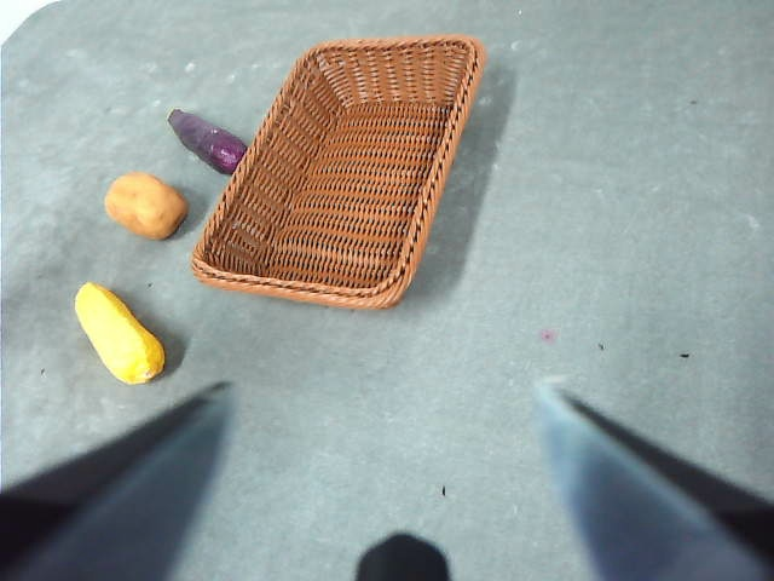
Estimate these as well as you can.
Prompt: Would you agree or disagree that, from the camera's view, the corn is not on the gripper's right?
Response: agree

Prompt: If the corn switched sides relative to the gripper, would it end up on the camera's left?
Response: no

